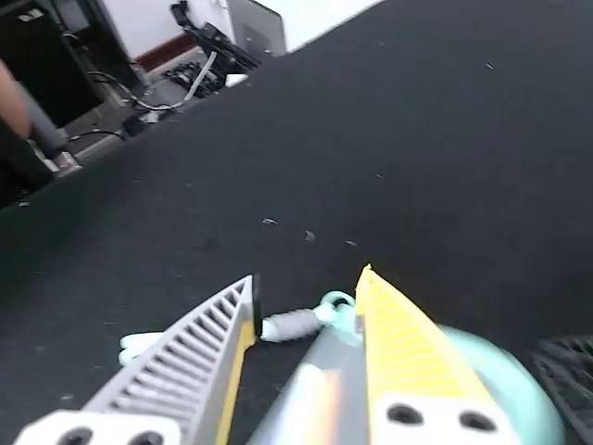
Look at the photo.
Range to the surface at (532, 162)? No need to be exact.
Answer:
approx. 37 cm
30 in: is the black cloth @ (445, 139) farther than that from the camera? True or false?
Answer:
false
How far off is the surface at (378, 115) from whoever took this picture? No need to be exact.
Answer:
approx. 47 cm
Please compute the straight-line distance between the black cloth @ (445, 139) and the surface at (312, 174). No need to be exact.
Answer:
approx. 14 cm
